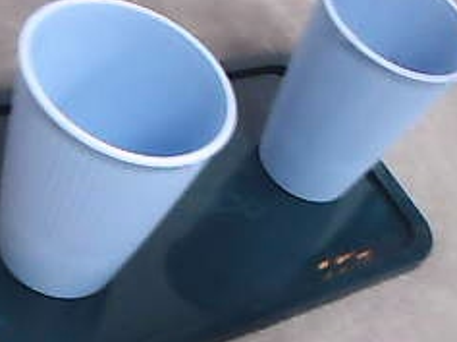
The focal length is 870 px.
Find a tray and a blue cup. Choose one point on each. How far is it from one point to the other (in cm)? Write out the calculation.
Tray: pixel (243, 256), depth ≈ 44.7 cm
Blue cup: pixel (359, 91), depth ≈ 41.3 cm
Difference across the image ≈ 9.3 cm
Depth difference = 44.7 - 41.3 = 3.4 cm
Straight-line distance = √(difference across the image² + depth difference²) = √(9.3² + 3.4²) = 9.9 cm
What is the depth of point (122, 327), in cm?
39.4
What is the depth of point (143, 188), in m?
0.320
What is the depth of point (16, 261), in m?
0.374
